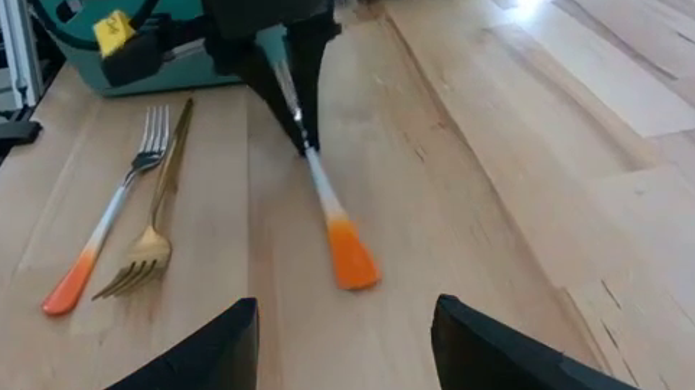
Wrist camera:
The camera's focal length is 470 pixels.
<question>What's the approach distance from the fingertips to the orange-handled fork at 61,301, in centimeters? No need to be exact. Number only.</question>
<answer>12</answer>
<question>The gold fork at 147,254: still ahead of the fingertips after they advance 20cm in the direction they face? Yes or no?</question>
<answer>No.</answer>
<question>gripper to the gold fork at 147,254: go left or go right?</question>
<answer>left</answer>
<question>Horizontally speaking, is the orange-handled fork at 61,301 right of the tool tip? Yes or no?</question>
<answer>No.</answer>
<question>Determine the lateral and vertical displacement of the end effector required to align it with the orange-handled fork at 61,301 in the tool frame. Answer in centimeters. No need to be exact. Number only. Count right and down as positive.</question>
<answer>[-14, 6]</answer>
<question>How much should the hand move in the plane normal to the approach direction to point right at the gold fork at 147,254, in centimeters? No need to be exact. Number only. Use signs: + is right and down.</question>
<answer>[-10, 5]</answer>
